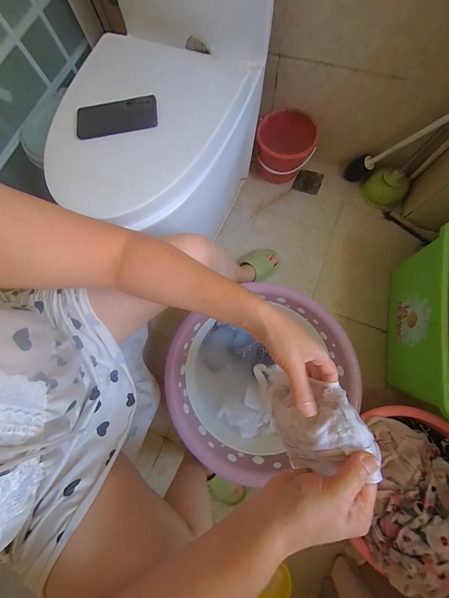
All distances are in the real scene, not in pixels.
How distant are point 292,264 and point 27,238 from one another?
766mm

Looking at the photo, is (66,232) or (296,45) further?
(296,45)

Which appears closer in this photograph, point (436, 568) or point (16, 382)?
point (16, 382)

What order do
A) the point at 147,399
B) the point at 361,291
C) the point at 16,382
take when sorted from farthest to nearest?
the point at 361,291
the point at 147,399
the point at 16,382

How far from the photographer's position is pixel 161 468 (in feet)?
2.291

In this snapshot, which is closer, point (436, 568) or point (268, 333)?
point (268, 333)

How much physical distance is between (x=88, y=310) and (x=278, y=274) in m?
0.626

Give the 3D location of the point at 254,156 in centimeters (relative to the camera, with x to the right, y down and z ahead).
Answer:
(12.5, -59.1, 87.4)

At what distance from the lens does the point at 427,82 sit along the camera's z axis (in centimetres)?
60.6

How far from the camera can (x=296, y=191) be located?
0.886m

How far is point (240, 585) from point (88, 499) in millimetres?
244

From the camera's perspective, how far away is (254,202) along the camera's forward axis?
881mm

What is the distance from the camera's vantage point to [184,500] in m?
0.378

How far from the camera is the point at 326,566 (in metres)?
0.626

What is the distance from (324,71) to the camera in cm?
63.8

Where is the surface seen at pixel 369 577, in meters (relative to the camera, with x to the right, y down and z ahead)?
(0.400, 0.770, 0.583)

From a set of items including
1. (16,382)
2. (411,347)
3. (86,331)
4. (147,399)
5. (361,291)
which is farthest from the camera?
(361,291)

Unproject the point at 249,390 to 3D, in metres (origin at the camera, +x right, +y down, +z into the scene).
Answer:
(0.079, 0.288, 0.668)

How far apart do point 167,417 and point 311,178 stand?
1.083m

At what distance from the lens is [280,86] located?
0.706 meters

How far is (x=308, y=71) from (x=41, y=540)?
1187 millimetres

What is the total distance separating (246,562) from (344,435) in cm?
14.3

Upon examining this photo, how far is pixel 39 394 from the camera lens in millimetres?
231
